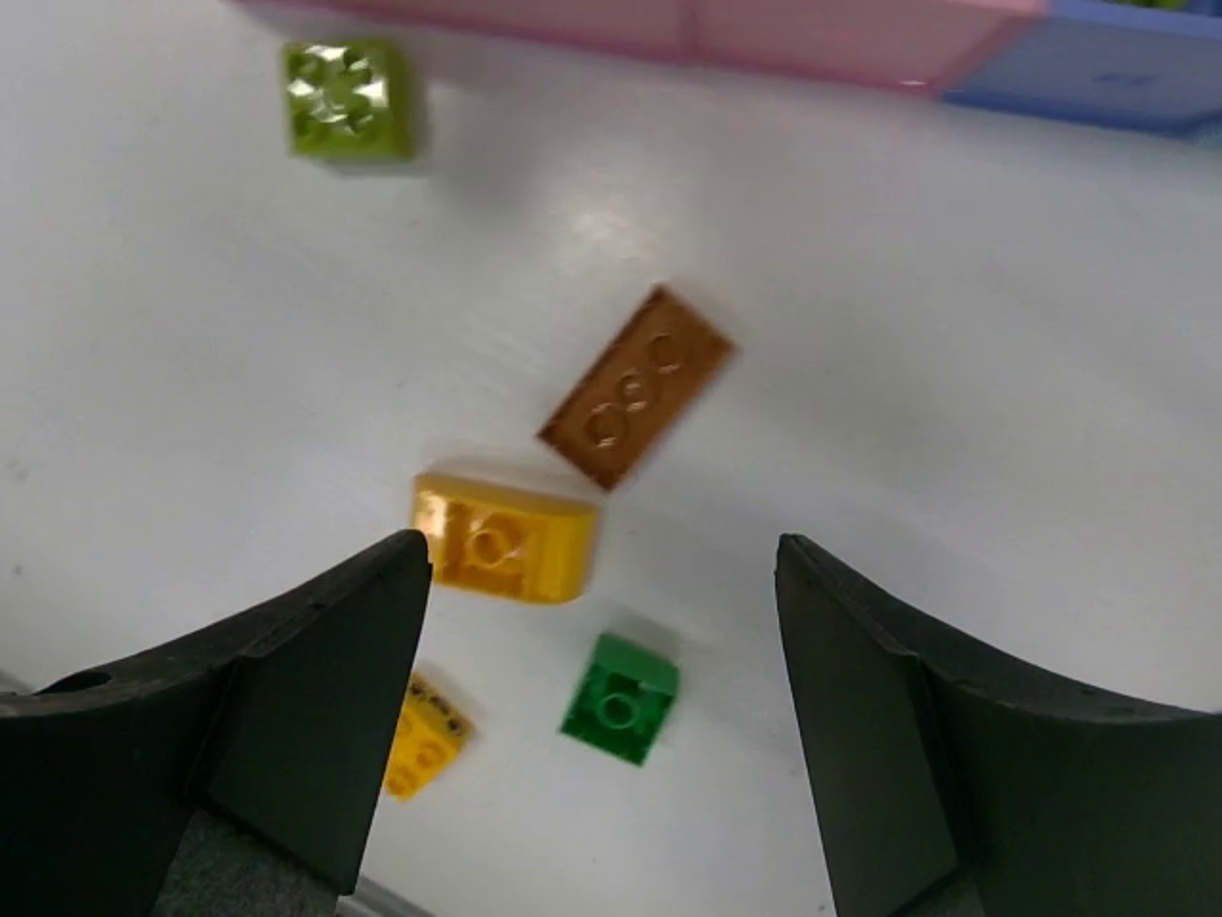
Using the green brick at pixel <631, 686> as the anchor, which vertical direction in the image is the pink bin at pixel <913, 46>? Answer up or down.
up

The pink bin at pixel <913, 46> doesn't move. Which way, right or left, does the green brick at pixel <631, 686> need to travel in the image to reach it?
right

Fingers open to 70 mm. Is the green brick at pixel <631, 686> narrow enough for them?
yes

